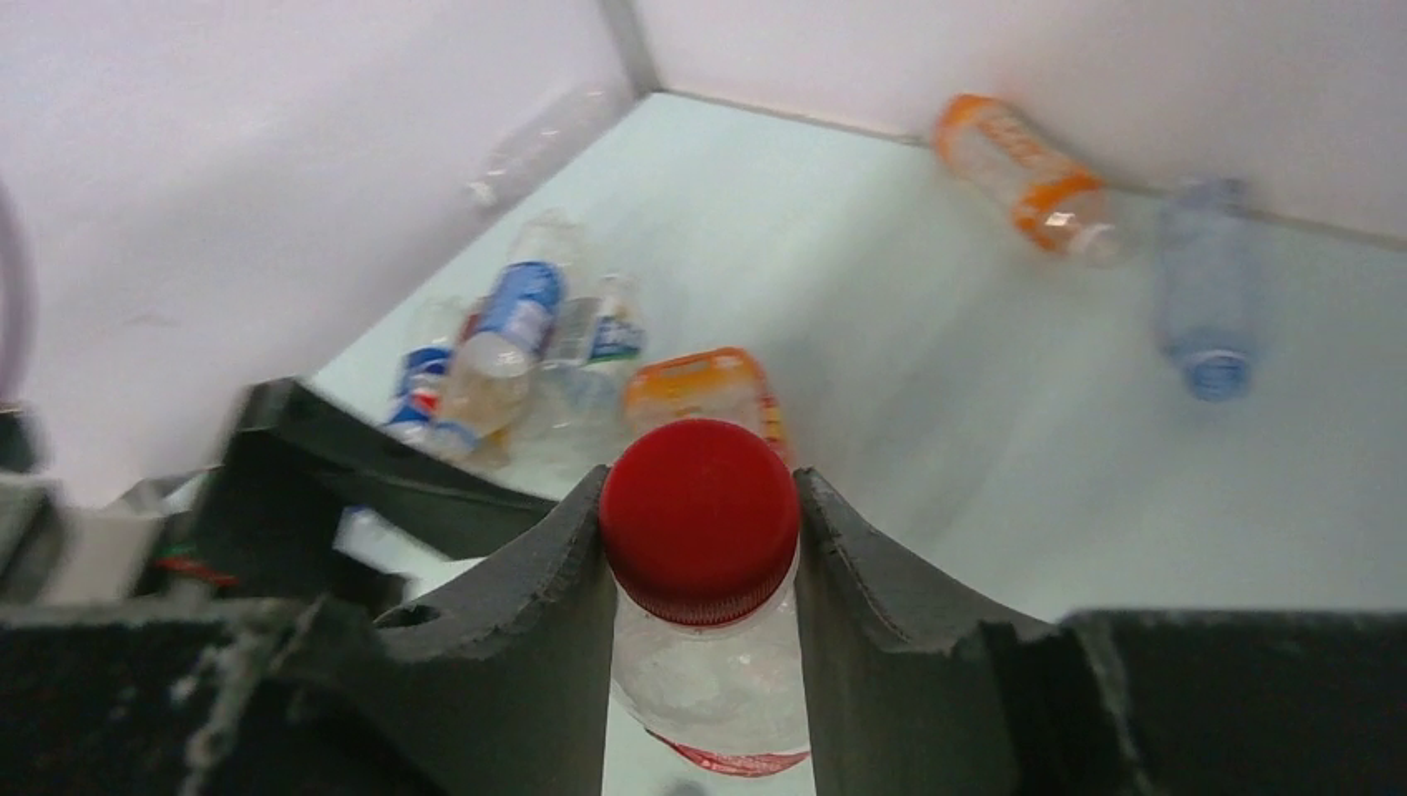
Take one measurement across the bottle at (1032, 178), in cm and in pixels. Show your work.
True size ≈ 5.7 cm
Opposite edges: (1007, 211), (1056, 150)
Apparent size = sqrt((1056 - 1007)^2 + (211 - 150)^2) = 78 px
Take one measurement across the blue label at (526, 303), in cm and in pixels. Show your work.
True size ≈ 4.8 cm
Opposite edges: (495, 291), (557, 315)
Apparent size = sqrt((557 - 495)^2 + (315 - 291)^2) = 66 px
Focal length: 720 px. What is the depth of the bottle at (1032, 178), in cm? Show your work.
Depth = focal length * true size / apparent size = 720 * 5.7 / 78 = 52.6 cm
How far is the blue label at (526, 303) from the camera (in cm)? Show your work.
Depth = focal length * true size / apparent size = 720 * 4.8 / 66 = 52.4 cm
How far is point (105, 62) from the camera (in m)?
0.556
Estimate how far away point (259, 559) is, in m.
0.215
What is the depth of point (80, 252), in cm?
59.2
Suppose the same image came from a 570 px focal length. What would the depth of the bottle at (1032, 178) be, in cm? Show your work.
Depth = focal length * true size / apparent size = 570 * 5.7 / 78 = 41.7 cm
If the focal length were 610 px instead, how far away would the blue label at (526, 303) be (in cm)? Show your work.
Depth = focal length * true size / apparent size = 610 * 4.8 / 66 = 44.4 cm
